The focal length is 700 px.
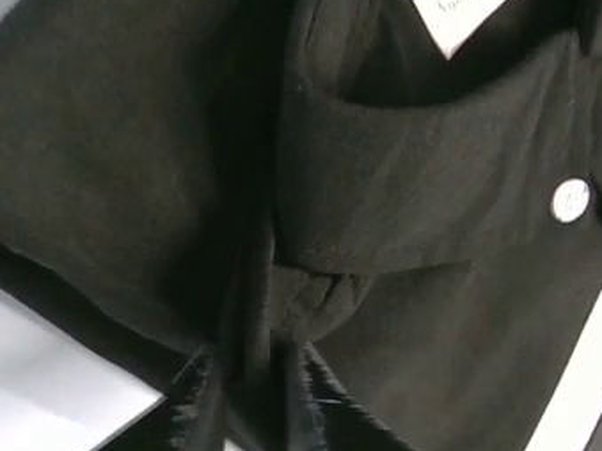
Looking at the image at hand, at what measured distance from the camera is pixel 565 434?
1.152 feet

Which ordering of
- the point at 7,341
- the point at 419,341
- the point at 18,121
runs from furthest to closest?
the point at 419,341
the point at 7,341
the point at 18,121

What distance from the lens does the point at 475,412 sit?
0.686 feet

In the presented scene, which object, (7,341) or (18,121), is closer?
(18,121)

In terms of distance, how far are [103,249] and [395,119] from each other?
0.200 feet

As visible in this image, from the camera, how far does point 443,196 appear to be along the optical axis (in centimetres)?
15.8

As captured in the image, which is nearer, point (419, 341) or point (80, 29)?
point (80, 29)

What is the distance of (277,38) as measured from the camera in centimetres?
14.4

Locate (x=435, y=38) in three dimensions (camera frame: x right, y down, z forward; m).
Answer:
(0.032, -0.045, 0.171)

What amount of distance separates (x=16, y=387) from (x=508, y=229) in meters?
0.129

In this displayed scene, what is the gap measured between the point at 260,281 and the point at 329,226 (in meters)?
0.018

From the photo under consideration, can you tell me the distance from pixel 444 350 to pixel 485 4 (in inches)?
3.54

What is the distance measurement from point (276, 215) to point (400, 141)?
30 millimetres

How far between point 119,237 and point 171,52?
36 millimetres

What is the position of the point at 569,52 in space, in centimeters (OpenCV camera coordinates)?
(7.0, -4.5, 18.9)

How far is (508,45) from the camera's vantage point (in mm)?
185

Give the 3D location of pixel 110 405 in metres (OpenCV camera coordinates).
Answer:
(-0.046, 0.043, 0.162)

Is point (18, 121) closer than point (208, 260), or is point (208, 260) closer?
point (18, 121)

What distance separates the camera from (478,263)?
191mm

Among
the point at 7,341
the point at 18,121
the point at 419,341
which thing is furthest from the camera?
the point at 419,341

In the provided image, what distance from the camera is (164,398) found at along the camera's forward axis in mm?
108

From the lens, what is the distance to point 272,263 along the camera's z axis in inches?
5.74

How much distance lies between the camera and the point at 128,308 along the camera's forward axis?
13.6 cm
